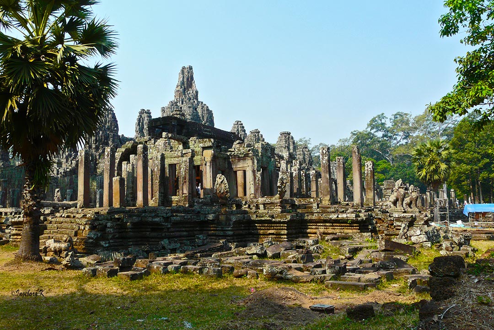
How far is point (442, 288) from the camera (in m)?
5.082
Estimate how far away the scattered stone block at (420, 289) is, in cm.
671.1
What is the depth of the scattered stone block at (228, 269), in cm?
918.8
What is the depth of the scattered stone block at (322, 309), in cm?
588.7
